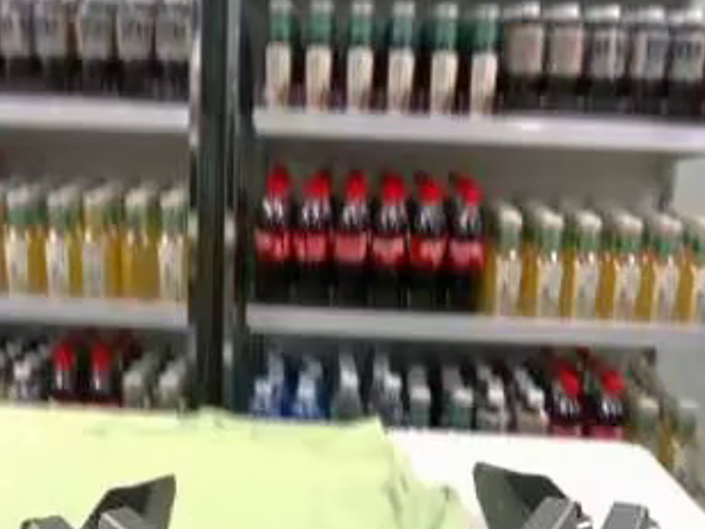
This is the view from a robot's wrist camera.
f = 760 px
Q: What is the true 3D distance from the surface at 676,33 to the surface at 511,230? Tell me briefly.
A: Around 0.38 m, point to point.
Q: Depth of the surface at 671,454 from the viewer? Answer in a sentence.
A: The surface at 671,454 sits about 1.20 m away.
Q: From the camera, how far is the surface at 474,456? Tell me briefly.
A: 0.53 m.
Q: Which of the surface at 342,516 and the surface at 511,230 is the camera farther from? Answer in a sentence.
A: The surface at 511,230 lies farther out.
Q: What's the camera's distance to the surface at 122,172? Tell me briefly.
A: Roughly 1.36 m.
